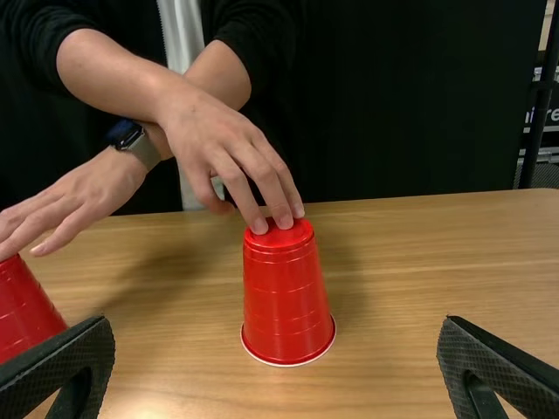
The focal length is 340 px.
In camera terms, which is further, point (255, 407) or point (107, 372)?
point (255, 407)

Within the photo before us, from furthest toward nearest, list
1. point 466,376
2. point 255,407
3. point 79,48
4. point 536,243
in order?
point 536,243 → point 79,48 → point 255,407 → point 466,376

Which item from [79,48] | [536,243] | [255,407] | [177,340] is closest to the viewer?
[255,407]

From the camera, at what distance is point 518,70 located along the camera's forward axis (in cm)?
56.0

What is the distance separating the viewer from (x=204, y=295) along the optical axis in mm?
411

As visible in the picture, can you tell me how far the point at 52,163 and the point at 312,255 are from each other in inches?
25.21

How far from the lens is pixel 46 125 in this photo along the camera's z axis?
0.65 metres

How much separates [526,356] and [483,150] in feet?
2.17

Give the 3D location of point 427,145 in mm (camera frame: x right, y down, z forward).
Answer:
(285, -122, 626)

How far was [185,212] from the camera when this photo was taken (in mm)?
652

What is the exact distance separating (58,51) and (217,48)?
0.593ft

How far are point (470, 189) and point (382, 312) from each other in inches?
16.66

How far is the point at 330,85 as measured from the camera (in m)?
0.60

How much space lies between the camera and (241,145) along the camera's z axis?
29.5 centimetres

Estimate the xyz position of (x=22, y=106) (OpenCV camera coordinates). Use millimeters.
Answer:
(-481, -201, 641)

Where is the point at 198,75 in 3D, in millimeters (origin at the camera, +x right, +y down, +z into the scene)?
(-89, -161, 401)

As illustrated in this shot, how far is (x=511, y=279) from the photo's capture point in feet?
1.25

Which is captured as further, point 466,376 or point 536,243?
point 536,243

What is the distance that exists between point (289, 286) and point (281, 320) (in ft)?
0.11

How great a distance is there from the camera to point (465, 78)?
1.885 feet

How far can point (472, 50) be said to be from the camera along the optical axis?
1.828ft

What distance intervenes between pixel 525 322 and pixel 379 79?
17.11 inches
